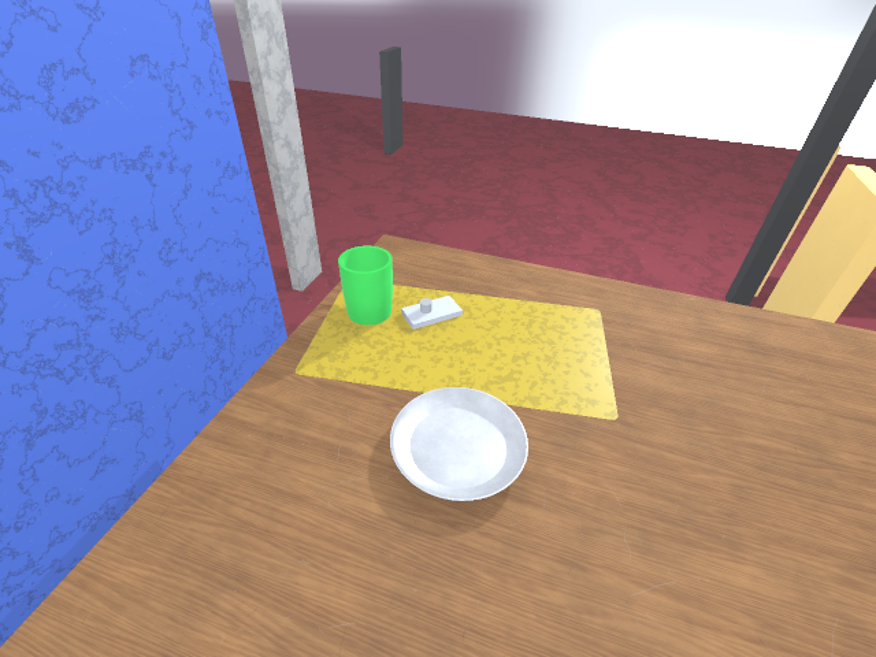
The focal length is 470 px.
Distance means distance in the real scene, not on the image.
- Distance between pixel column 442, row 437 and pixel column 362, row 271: 27.0 cm
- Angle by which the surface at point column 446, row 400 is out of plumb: 62°
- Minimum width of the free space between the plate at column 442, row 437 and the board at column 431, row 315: 15.1 cm
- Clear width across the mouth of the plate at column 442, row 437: 16.2 cm
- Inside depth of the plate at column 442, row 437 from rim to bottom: 1.5 cm
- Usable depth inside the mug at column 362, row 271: 9.7 cm
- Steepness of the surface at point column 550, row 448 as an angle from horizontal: 0°
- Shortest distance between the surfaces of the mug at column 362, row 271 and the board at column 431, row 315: 1.6 cm
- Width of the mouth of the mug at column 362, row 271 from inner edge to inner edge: 7.1 cm
